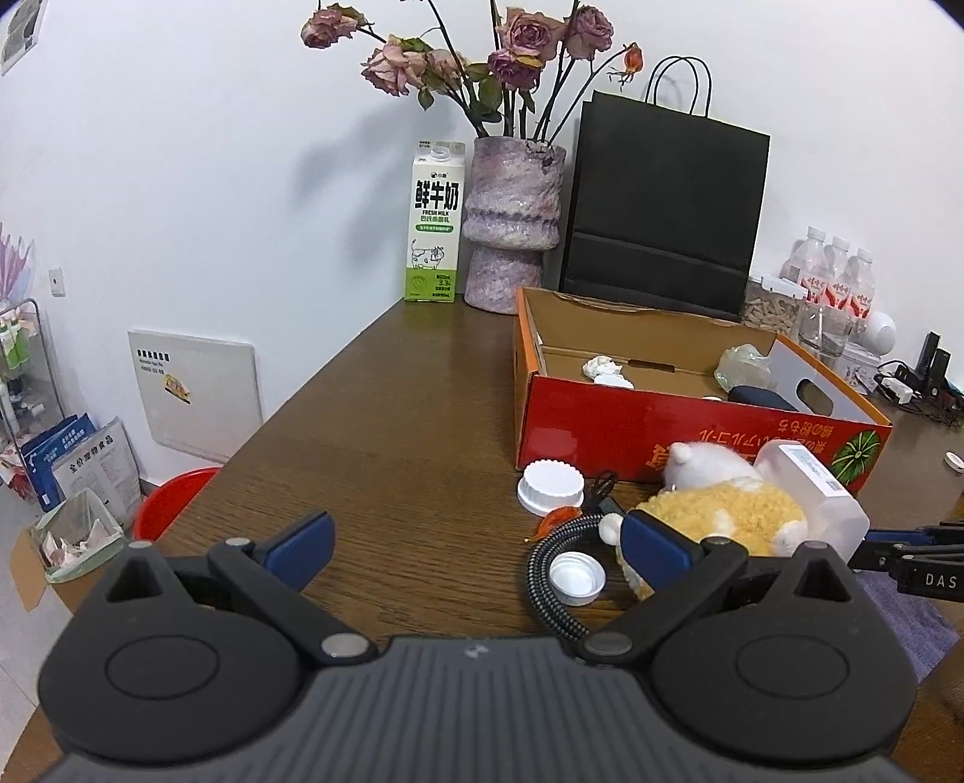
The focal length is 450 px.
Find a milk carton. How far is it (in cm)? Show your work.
Pixel: (435, 222)
Endpoints: (409, 220), (460, 223)
Span in the image = √((460 − 409)² + (223 − 220)²) = 51 px
True span ≈ 7.0 cm
Distance = focal length × true span / span in the image = 450 × 7.0 / 51 = 61.8 cm
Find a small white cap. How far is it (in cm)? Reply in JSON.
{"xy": [577, 577], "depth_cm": 20.7}
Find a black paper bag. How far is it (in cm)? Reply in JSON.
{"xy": [663, 210], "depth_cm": 51.7}
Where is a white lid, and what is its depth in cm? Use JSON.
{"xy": [551, 486], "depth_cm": 26.2}
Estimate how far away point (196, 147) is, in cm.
65.9
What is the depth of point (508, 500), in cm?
27.4
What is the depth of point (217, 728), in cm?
3.6
